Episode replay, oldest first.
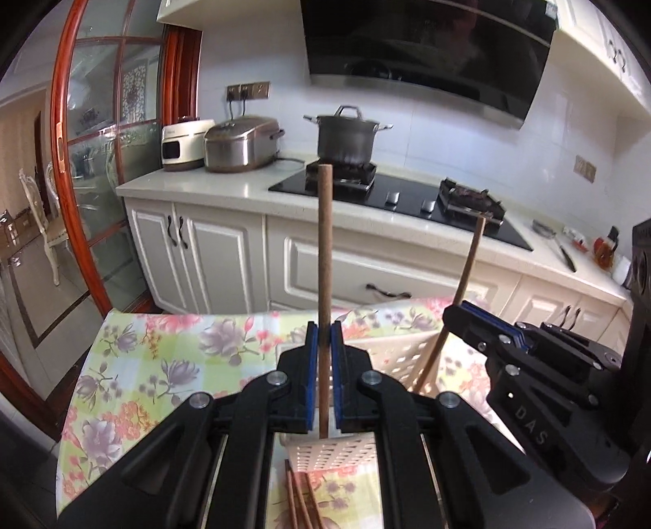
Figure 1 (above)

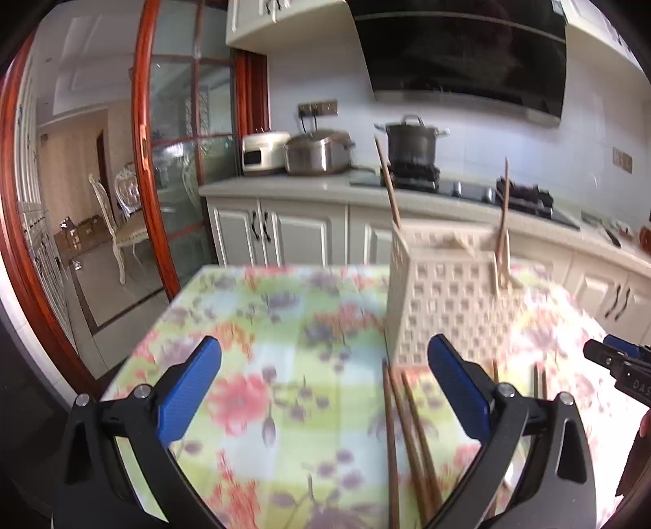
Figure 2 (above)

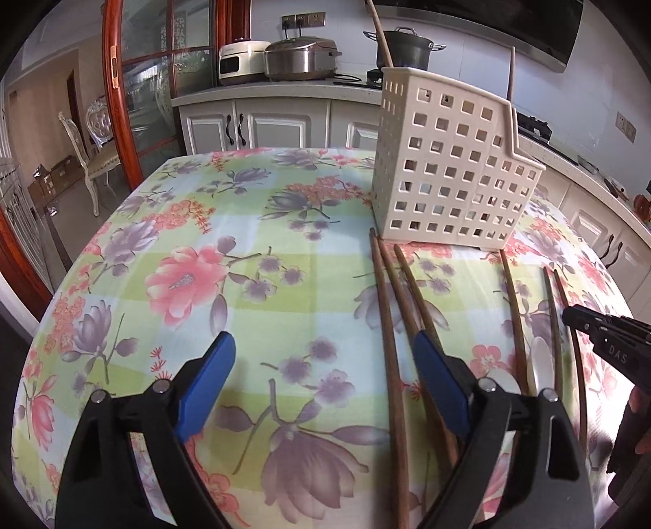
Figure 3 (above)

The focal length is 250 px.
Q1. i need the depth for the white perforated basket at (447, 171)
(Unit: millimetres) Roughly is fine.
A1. 167 mm

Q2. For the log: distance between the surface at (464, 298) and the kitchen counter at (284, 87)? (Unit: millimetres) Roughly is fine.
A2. 762 mm

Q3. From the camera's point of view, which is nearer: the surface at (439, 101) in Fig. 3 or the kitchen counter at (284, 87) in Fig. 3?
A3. the surface at (439, 101) in Fig. 3

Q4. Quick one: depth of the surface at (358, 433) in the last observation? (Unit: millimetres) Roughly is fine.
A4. 113 mm

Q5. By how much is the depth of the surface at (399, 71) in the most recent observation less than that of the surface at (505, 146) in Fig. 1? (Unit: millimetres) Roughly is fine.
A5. 676 mm

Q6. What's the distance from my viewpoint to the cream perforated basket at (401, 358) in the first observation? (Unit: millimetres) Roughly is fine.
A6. 221 mm

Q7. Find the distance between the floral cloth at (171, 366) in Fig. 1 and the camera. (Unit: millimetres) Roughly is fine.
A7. 300 mm

